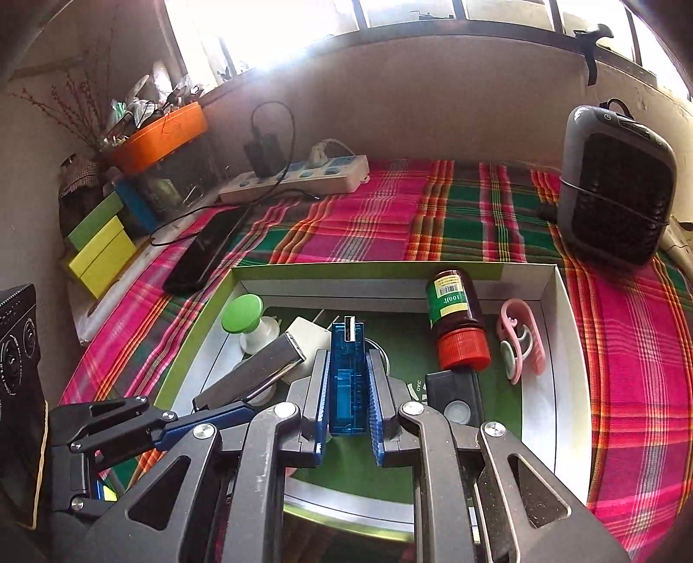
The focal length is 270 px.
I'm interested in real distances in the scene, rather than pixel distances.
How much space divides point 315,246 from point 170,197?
0.413m

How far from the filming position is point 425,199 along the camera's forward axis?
10.87 inches

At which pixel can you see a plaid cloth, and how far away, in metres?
(455, 216), 0.243 metres

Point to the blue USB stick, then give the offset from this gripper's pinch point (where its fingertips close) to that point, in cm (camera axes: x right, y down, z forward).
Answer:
(345,376), offset (-0.1, 0.1, -1.9)

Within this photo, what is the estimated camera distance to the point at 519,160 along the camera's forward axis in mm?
286

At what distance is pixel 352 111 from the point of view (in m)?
0.343

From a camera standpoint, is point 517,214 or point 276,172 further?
point 276,172

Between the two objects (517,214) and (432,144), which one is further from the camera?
(432,144)

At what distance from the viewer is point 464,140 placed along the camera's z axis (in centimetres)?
30.9

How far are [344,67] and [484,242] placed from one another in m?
0.326

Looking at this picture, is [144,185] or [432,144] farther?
[144,185]

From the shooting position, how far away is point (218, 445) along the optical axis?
0.063 metres

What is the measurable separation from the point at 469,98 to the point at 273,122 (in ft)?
1.095

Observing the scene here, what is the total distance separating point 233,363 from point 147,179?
48.6cm

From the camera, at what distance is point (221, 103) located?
0.405m

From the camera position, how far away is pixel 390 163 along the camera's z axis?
0.365 m

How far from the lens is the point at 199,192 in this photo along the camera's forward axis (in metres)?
0.506

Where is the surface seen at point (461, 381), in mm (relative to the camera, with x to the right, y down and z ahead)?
(56, 44, 115)

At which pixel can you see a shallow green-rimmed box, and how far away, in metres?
(558, 312), 0.119 metres

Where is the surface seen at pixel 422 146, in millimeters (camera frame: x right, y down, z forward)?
(116, -214, 344)
